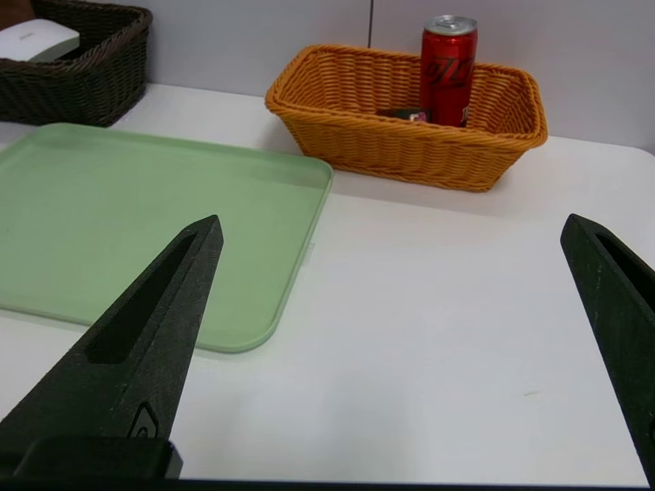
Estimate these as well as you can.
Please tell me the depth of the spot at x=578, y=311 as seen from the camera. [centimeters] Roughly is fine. The camera is 37 cm from the spot at x=578, y=311.
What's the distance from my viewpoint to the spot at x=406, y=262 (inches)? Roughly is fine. Around 16 in.
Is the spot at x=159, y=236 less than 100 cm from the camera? Yes
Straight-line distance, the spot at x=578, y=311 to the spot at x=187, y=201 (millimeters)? About 393 mm apart.
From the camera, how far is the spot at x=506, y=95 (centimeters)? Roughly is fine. 55 cm, roughly.
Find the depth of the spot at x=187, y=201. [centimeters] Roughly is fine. Depth: 48 cm.
